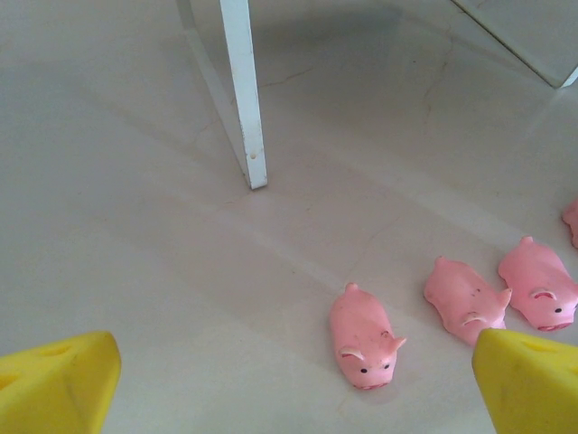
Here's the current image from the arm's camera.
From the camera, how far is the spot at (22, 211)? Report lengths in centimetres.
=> 23.4 cm
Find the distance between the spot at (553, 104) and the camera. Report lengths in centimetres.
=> 29.6 cm
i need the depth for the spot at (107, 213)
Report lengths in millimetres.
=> 234 mm
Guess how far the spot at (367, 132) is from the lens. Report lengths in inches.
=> 10.9 in
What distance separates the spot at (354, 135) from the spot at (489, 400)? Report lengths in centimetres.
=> 21.6 cm
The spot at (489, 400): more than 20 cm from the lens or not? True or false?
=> false
